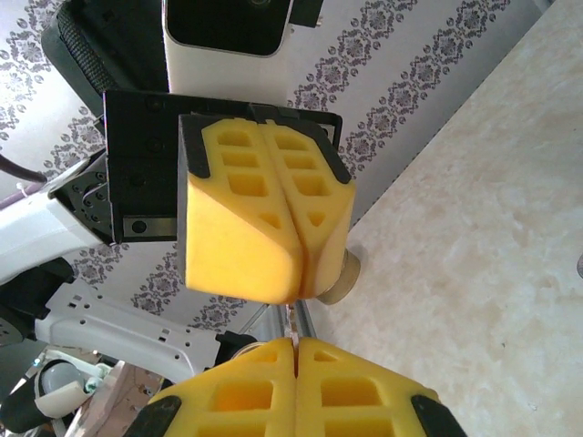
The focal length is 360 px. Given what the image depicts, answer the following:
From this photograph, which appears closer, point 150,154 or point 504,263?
point 150,154

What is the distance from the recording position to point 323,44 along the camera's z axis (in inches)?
24.71

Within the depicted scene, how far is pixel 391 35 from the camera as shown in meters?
0.638

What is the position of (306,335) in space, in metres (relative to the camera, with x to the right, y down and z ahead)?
(0.024, 0.185, 0.585)

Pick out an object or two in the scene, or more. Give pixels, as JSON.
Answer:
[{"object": "key", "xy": [291, 317]}, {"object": "padlock", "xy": [342, 276]}]

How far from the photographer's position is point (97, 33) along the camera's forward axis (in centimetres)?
17.6

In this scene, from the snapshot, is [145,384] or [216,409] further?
[145,384]

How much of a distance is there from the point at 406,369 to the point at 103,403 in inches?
19.18

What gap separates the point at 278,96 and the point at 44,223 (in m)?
0.224

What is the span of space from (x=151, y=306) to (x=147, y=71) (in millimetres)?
656

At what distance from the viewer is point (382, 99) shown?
674 mm

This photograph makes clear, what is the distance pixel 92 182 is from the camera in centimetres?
23.6

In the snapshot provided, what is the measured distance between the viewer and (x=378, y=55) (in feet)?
2.123

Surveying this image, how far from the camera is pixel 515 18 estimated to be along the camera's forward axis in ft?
2.148

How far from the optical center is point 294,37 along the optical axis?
61.9 cm

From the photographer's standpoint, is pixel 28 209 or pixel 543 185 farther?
pixel 543 185

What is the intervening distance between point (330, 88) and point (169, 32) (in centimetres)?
56.8

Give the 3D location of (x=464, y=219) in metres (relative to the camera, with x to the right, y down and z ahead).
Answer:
(0.222, -0.003, 0.459)
